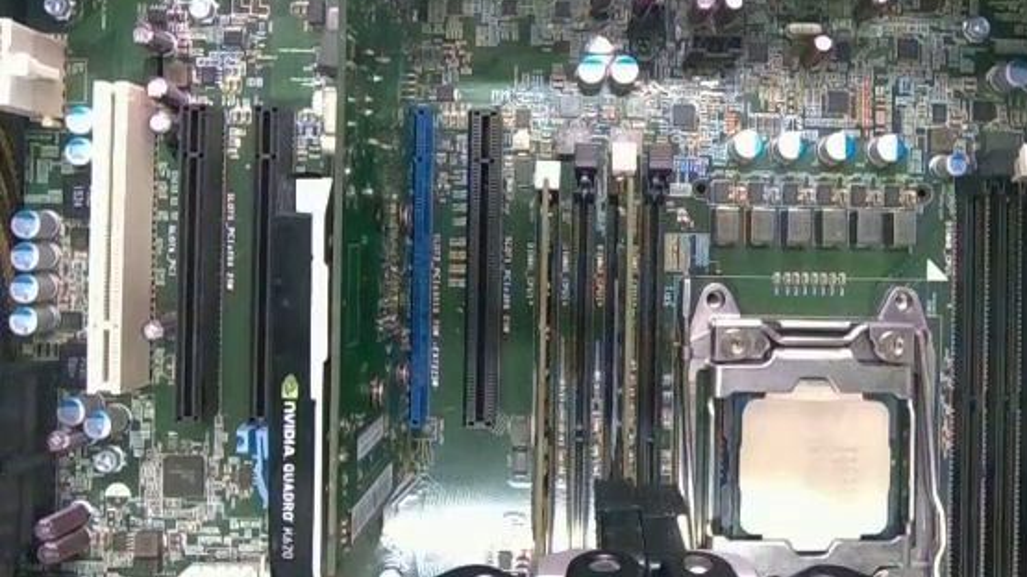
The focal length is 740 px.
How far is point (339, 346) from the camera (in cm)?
14.3
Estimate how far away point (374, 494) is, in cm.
16.9
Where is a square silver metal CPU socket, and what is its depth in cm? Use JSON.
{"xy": [807, 446], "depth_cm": 20.9}
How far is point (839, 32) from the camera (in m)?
0.22
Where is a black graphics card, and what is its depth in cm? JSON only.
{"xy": [298, 409], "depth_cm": 14.4}
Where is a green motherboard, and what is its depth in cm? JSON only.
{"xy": [463, 58], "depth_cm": 21.5}
